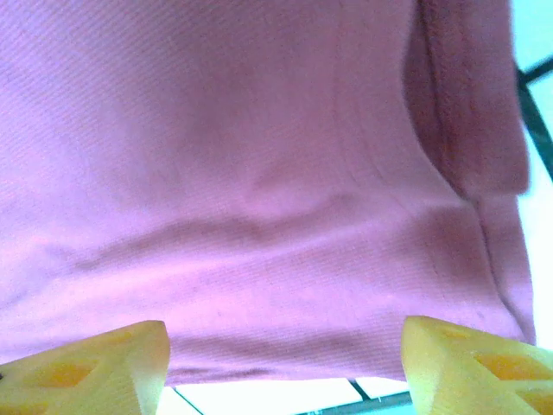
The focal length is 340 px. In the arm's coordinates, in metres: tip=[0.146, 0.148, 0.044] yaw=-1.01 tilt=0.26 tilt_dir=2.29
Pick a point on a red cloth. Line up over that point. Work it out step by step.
Red cloth: at (260, 173)
Where the gripper would land: (308, 257)
Gap right in the image ≈ -0.017 m
Gap up in the image ≈ 0.032 m
Image right, in the arm's axes = (cos(yaw), sin(yaw)) = (cos(-1.01), sin(-1.01)) = (0.532, -0.847)
Image up, in the arm's axes = (-sin(yaw), cos(yaw)) = (0.847, 0.532)
Move = gap right × image right + gap up × image up = -0.017 × (0.532, -0.847) + 0.032 × (0.847, 0.532) = (0.018, 0.031) m
Goal = tip + move = (0.146, 0.148) + (0.018, 0.031) = (0.164, 0.179) m
Distance to move = √(0.018² + 0.031²) = 0.036 m
Already lined up (within 0.02 m)? 0.036 ≥ 0.02, so no
